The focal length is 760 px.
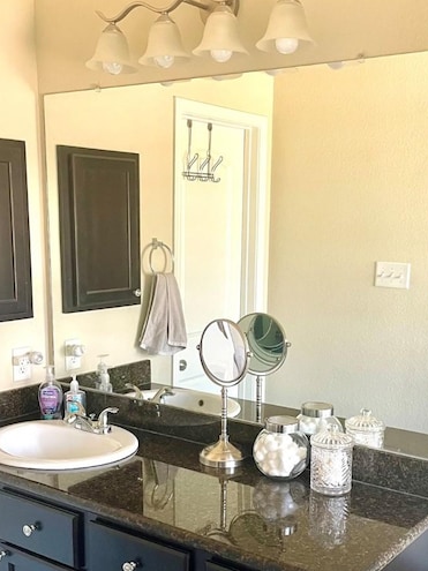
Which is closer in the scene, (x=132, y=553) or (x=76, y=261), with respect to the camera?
(x=132, y=553)

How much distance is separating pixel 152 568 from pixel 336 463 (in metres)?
0.53

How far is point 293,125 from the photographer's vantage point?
84.7 inches

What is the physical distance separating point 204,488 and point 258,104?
1.08 metres

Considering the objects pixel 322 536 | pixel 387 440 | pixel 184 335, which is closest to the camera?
pixel 322 536

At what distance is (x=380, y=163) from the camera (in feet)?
6.51

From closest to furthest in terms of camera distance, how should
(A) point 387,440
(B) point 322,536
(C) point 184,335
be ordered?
(B) point 322,536 → (A) point 387,440 → (C) point 184,335

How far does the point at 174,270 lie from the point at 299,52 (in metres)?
0.77

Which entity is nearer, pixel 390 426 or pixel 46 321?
pixel 390 426

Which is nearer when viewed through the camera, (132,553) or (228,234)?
(132,553)

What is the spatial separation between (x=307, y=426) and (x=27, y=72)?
1.52 meters

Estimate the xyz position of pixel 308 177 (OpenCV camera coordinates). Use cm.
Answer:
(26, -30, 214)

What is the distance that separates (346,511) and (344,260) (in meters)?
0.68

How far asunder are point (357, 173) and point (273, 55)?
1.28 ft

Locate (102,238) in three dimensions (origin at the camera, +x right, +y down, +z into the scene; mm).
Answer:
(-384, -159, 2626)

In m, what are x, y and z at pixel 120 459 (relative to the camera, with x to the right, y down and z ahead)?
(-0.27, 0.51, 2.16)

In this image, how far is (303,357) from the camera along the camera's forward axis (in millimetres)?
2146

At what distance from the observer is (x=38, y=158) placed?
8.73ft

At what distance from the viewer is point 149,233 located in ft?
8.19

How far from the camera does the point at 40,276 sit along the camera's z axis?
2670 mm

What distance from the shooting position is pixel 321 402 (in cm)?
210

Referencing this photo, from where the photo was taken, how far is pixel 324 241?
2.12m

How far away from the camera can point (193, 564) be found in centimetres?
169
